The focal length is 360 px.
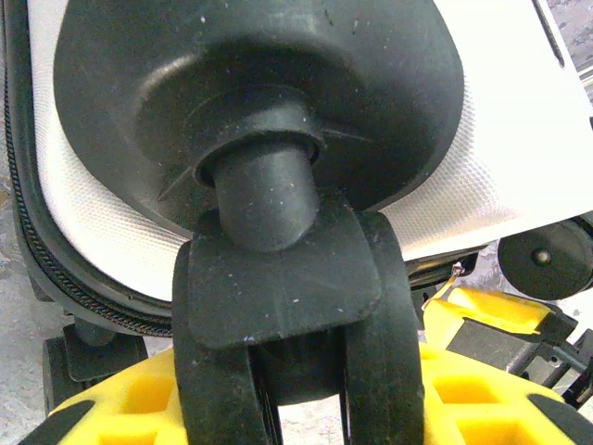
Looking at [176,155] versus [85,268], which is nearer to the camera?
[176,155]

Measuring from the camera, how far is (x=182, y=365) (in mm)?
56

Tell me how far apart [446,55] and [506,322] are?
0.746ft

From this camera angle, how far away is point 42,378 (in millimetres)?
198

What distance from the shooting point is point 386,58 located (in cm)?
6.2

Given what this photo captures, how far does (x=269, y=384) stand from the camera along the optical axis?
0.229 feet

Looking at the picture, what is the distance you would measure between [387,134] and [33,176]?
9.0 cm

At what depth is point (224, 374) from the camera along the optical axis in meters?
0.055

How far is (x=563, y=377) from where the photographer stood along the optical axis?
0.603 feet

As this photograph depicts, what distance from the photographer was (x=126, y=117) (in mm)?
61

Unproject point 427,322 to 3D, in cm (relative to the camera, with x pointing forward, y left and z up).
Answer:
(23.5, -8.2, -6.4)

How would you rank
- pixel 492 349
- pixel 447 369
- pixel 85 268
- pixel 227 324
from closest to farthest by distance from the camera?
pixel 227 324, pixel 447 369, pixel 85 268, pixel 492 349

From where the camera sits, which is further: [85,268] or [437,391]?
[85,268]

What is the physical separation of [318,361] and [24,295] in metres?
0.210

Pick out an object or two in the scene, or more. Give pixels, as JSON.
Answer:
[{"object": "black caster wheel", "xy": [543, 259]}]

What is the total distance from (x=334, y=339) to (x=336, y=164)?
0.116 feet

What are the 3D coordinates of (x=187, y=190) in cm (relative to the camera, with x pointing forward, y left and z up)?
(7.3, 2.3, 0.7)

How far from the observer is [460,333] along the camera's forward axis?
0.210m
